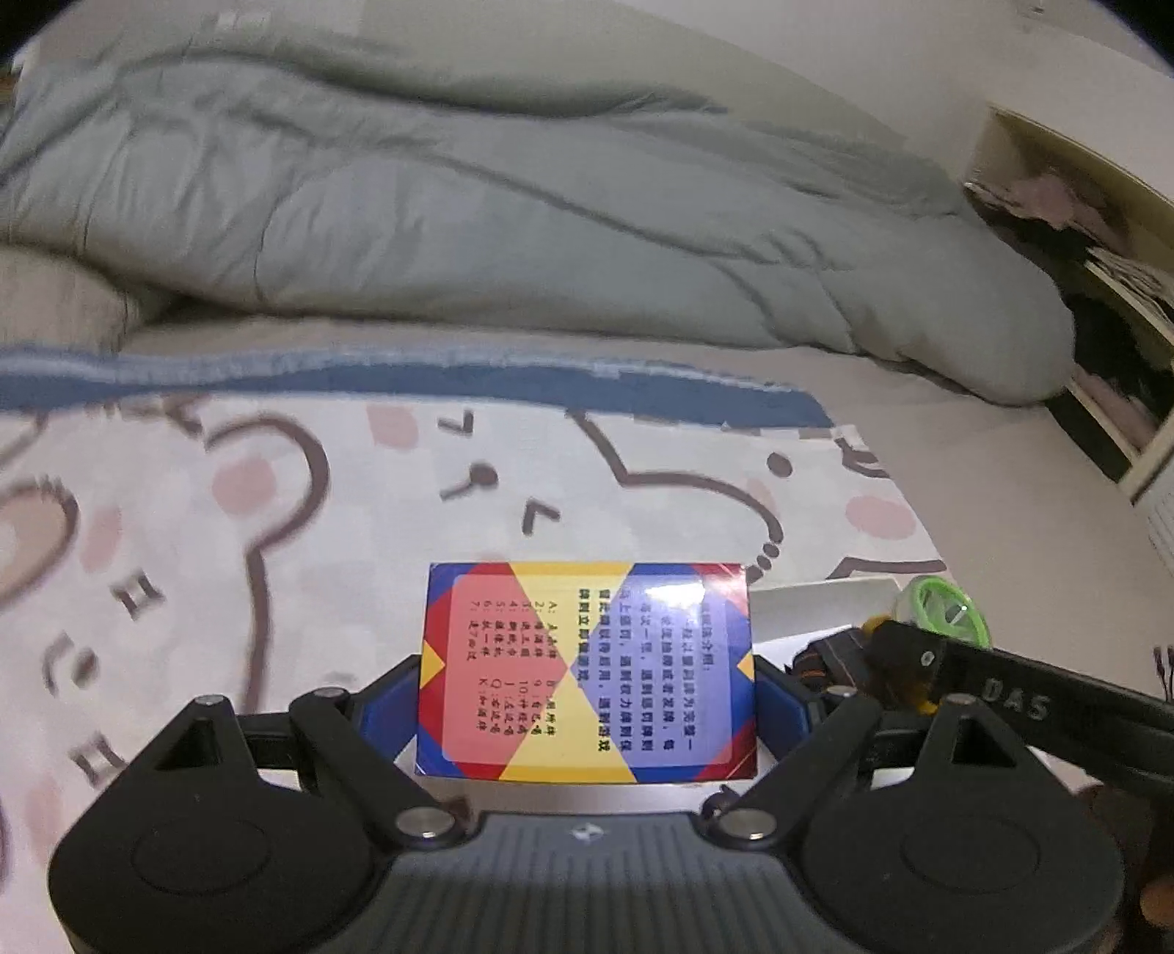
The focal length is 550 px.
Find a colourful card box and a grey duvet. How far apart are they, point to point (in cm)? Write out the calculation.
Colourful card box: pixel (587, 672), depth ≈ 13.0 cm
Grey duvet: pixel (478, 205), depth ≈ 45.4 cm
Offset across the image ≈ 36.7 cm
Depth offset = 45.4 - 13.0 = 32.4 cm
Total distance = √(offset across the image² + depth offset²) = √(36.7² + 32.4²) = 49.0 cm
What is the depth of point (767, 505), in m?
0.401
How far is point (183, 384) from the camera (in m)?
0.322
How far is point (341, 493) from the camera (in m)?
0.295
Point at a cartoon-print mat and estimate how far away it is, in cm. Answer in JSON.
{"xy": [293, 529], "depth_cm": 27.6}
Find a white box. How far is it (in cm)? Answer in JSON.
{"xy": [815, 599], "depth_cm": 30.0}
